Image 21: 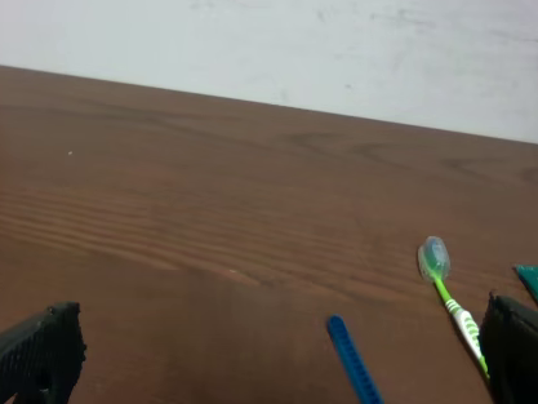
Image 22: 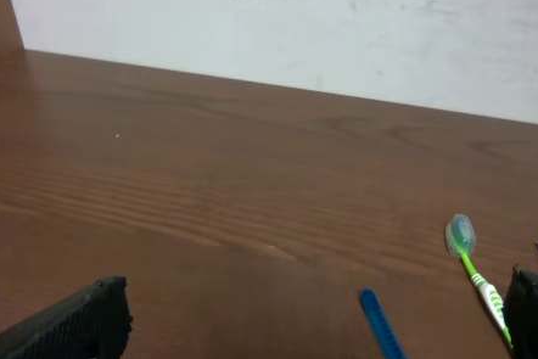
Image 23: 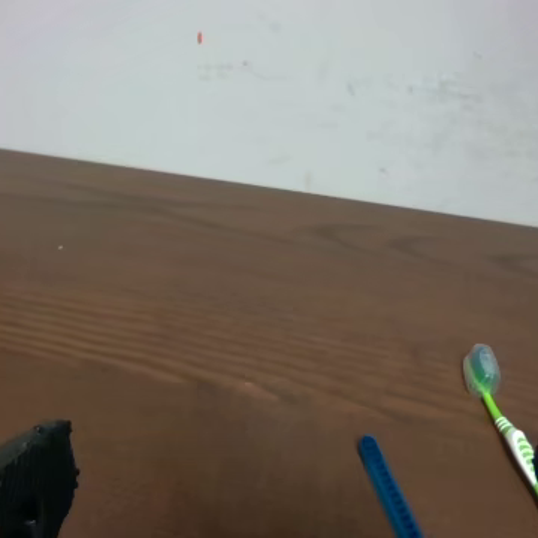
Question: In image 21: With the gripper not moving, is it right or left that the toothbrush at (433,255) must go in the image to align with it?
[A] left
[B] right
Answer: [A] left

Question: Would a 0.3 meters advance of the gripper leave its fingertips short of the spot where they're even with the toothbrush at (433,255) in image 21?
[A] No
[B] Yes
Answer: [A] No

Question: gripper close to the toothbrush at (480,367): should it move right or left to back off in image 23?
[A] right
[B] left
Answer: [B] left

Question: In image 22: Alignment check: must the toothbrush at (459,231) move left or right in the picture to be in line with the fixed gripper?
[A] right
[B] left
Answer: [B] left

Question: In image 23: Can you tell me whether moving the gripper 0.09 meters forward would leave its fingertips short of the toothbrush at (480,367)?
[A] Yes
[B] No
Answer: [A] Yes

